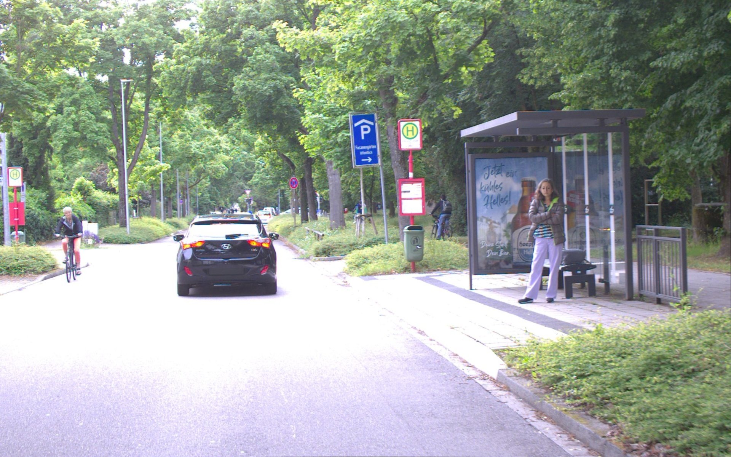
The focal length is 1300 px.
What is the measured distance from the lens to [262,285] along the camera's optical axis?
75.5 feet

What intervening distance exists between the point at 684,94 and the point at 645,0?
191 cm

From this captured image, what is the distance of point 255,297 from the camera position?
22274 millimetres

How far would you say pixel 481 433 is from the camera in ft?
29.0

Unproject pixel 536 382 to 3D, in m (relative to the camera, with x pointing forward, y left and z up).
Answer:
(10.49, -1.39, -1.27)

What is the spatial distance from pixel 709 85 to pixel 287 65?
2683 centimetres

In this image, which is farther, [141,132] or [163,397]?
[141,132]

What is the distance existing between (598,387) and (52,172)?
6635 centimetres

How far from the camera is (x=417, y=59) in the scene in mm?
27541

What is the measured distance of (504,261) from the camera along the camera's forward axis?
66.5 feet

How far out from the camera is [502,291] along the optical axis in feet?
64.9

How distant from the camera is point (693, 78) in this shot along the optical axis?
1059 inches

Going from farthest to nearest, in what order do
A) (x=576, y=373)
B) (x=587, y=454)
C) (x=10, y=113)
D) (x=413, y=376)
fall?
(x=10, y=113), (x=413, y=376), (x=576, y=373), (x=587, y=454)

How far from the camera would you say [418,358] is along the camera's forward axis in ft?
42.6

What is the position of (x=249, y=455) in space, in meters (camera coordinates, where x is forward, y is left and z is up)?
(8.18, 0.71, -1.44)

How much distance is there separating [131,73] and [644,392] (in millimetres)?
62347

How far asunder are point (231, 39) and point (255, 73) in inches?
134

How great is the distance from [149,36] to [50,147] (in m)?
7.88

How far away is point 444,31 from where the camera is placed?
28279 mm

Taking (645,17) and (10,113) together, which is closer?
(645,17)

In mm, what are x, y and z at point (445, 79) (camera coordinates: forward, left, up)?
(28784, -1817, 3177)

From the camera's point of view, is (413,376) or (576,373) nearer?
(576,373)

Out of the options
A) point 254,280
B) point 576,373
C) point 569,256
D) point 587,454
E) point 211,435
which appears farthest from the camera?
point 254,280
